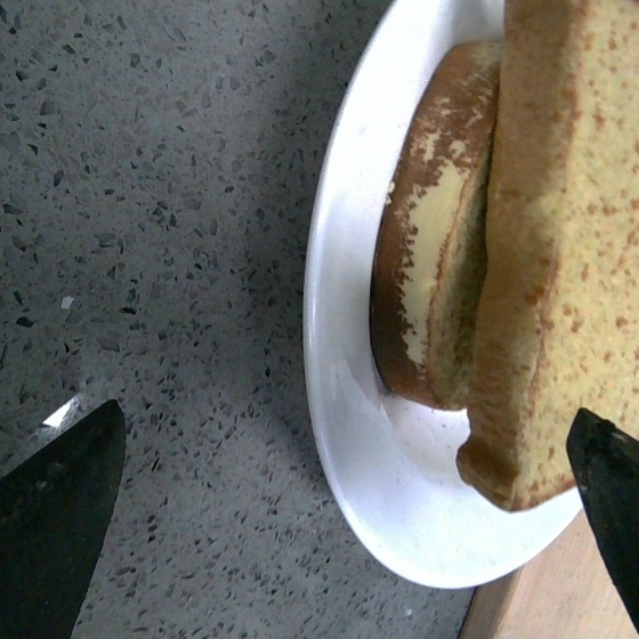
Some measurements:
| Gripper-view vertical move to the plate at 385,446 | down |
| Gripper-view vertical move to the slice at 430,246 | up |
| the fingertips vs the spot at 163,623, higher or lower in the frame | higher |
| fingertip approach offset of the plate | 2.6 cm |
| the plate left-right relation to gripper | right |
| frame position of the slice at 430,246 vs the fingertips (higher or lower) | higher |
